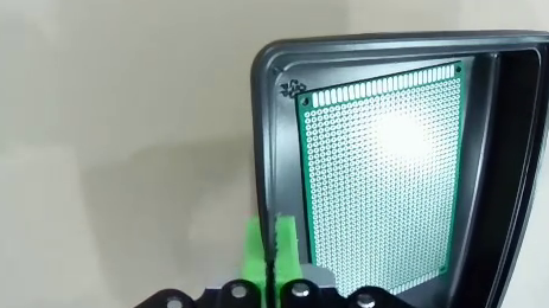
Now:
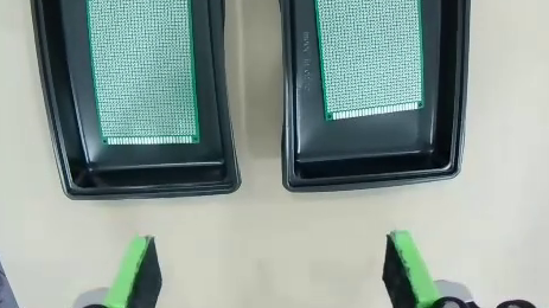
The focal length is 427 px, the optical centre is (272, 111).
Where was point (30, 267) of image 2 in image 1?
out of view
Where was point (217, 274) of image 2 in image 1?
out of view
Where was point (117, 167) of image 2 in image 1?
out of view
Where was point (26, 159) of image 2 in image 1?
out of view
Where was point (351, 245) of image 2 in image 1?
out of view
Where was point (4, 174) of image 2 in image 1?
out of view
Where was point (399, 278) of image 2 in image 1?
on the gripper
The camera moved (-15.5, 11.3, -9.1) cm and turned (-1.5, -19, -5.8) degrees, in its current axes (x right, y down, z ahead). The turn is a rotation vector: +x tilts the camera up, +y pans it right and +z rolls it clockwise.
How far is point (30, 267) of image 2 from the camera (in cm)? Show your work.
In image 1: out of view, so can't triangulate
Depth by eye ≈ 36.0 cm
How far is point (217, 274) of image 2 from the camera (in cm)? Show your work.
In image 1: out of view, so can't triangulate
Depth by eye ≈ 36.5 cm
